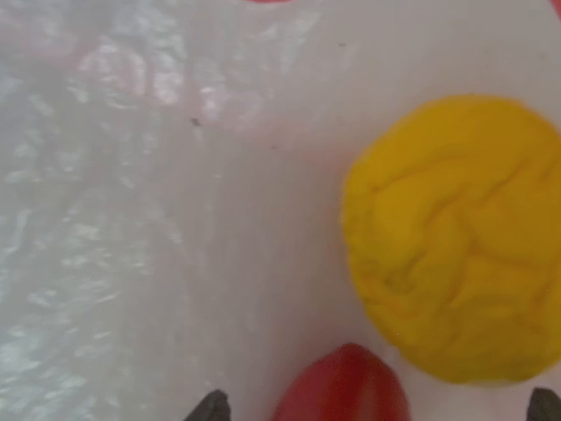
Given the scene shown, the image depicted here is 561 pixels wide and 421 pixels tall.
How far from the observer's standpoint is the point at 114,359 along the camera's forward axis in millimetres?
119

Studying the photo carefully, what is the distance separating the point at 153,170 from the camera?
117 millimetres

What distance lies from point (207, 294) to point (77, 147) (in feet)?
0.155

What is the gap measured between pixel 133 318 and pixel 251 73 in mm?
67

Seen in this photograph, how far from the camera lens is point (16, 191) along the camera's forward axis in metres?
0.114

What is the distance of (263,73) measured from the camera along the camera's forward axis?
118 mm

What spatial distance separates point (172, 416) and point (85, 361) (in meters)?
0.025

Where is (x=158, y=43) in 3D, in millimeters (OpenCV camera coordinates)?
(-30, -40, 114)

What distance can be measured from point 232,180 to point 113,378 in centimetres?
5.4

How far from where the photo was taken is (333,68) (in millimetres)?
120

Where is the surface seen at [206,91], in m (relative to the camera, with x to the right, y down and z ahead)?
(-0.018, -0.030, 0.116)

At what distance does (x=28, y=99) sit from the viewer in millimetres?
112

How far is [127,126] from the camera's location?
0.115 metres

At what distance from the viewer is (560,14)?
0.132 m
